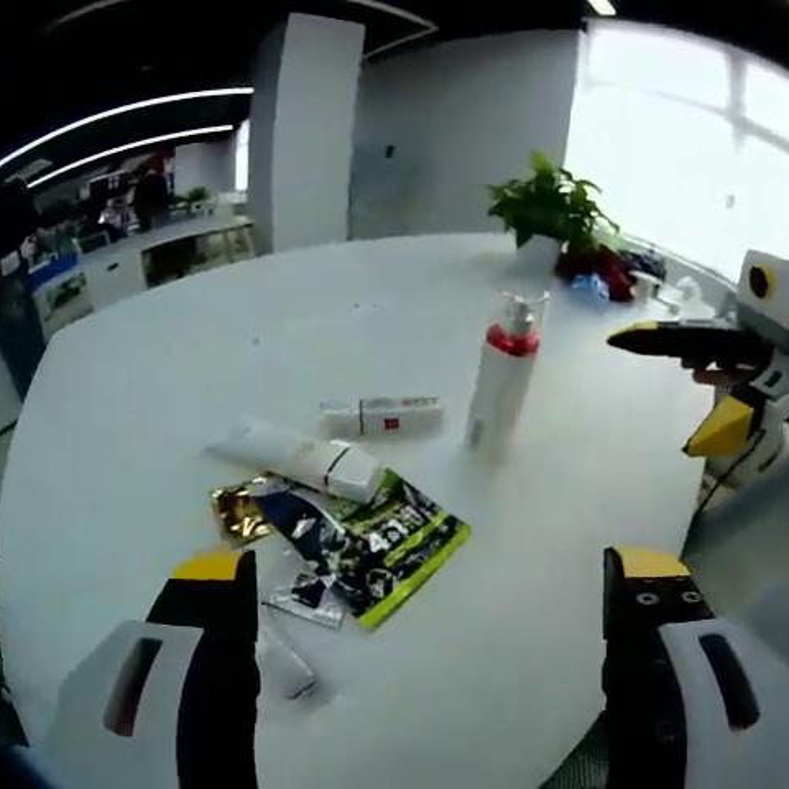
- the white bottle near x=508, y=352 grasp width: 4.2 centimeters
- the white bottle near x=508, y=352 camera range: 26.1 centimeters
